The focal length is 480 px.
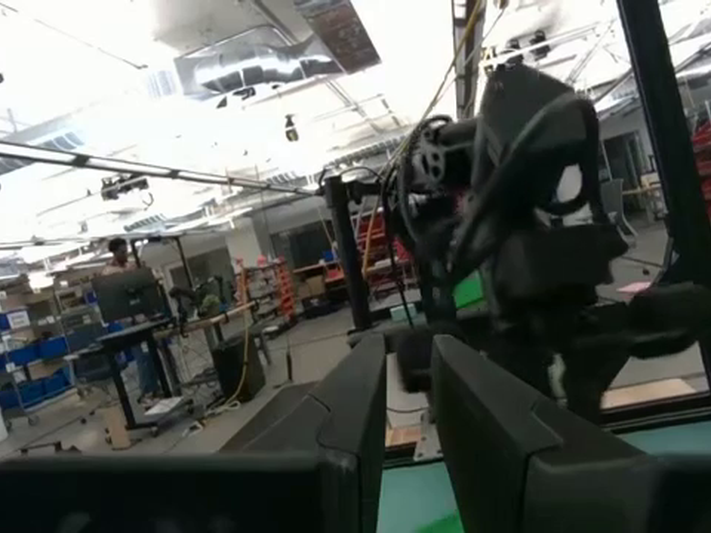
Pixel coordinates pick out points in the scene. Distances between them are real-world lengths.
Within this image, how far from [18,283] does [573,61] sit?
6.15m

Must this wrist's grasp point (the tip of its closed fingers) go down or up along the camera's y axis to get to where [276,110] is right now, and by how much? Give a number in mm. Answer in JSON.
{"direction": "up", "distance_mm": 1642}

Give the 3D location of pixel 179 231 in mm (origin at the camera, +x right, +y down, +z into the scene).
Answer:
(-1935, -384, 5332)

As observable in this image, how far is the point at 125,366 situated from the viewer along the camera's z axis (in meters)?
4.19

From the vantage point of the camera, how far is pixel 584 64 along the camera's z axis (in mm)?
4796

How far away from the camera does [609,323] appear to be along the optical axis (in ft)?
0.99

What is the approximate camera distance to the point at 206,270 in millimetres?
5241

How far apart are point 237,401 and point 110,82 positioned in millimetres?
2845

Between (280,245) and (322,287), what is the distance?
68.4cm

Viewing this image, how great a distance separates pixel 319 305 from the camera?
18.183 ft

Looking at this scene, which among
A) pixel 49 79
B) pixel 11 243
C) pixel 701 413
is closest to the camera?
pixel 701 413

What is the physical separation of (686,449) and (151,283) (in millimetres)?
4581

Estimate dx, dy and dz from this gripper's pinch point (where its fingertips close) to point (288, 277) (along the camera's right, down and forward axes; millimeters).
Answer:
(-775, 107, 5371)

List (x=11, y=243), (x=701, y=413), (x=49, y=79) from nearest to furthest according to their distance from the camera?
(x=701, y=413) → (x=49, y=79) → (x=11, y=243)

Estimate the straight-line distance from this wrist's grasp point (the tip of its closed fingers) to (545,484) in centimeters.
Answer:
5.7

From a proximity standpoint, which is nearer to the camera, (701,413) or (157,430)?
(701,413)

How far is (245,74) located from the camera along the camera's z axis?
3.92 metres

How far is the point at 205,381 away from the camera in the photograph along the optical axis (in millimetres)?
4589

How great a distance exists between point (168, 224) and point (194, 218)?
0.947ft

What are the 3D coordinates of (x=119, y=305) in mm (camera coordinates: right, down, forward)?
(-2110, 351, 4310)

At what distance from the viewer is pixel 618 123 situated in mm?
4740

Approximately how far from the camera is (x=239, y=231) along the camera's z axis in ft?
17.93

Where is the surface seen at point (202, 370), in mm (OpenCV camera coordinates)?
(-1469, 1003, 4618)

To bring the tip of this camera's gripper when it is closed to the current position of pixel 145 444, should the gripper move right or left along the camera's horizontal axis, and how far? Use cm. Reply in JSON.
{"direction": "left", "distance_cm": 165.8}

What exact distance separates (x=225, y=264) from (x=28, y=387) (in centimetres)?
228.2

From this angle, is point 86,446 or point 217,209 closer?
point 86,446

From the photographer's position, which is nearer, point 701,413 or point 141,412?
point 701,413
